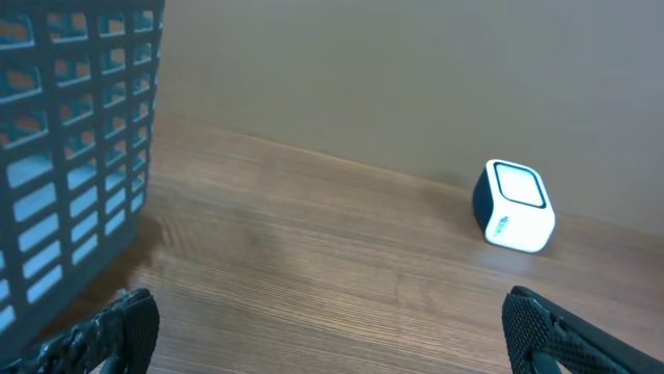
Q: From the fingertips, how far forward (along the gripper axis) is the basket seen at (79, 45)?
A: Around 13.5 cm.
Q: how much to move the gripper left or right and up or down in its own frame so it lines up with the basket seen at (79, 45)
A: Left: 14.4 cm, then up: 6.2 cm.
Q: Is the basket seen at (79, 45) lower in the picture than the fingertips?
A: No.
